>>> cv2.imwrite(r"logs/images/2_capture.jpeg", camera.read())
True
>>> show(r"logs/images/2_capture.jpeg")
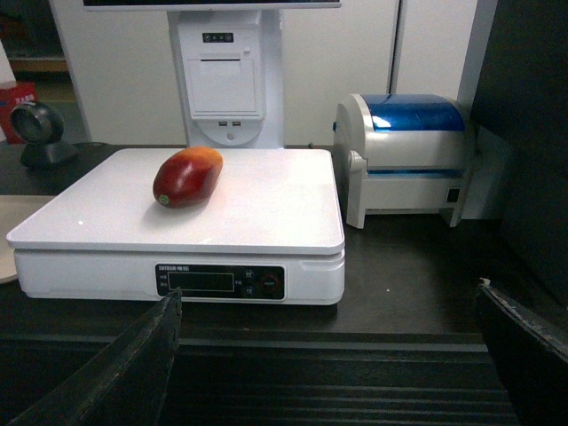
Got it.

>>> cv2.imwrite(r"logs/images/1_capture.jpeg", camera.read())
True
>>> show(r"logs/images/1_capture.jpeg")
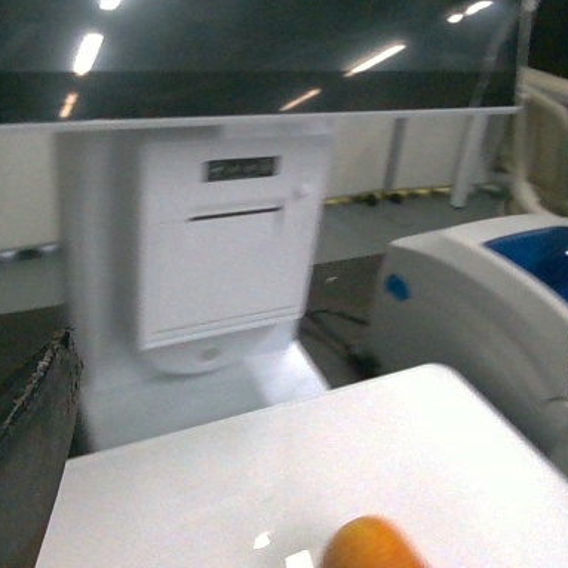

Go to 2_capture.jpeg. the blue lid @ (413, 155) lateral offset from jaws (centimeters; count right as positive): 15
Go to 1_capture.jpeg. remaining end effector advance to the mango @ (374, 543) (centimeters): 10
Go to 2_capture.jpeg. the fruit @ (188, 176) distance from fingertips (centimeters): 32
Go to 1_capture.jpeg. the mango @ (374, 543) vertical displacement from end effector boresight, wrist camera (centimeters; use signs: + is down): 21
